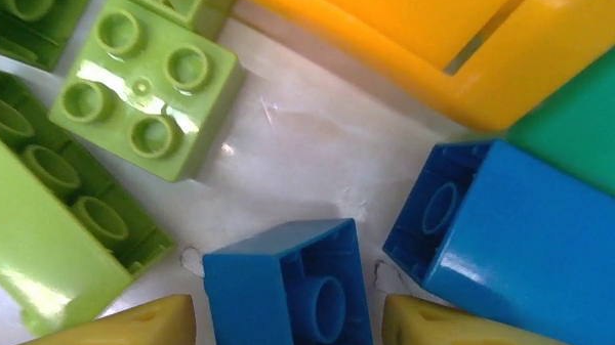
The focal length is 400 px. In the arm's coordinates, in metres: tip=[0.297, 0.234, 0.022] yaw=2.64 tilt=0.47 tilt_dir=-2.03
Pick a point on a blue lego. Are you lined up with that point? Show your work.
Blue lego: pixel (287, 313)
Where the gripper would land: (289, 315)
Error right in the picture ≈ -0.001 m
Error up in the picture ≈ 0.008 m
Picture right, in the arm's axes = (cos(yaw), sin(yaw)) = (cos(2.64), sin(2.64)) = (-0.877, 0.481)
Picture up, in the arm's axes = (-sin(yaw), cos(yaw)) = (-0.481, -0.877)
Move = error right × picture right + error up × picture up = -0.001 × (-0.877, 0.481) + 0.008 × (-0.481, -0.877) = (-0.003, -0.007) m
Target = tip + move = (0.297, 0.234) + (-0.003, -0.007) = (0.294, 0.227) m
Distance to move = √((-0.003)² + (-0.007)²) = 0.008 m
Lined up (within 0.02 m)? 0.008 < 0.02, so yes
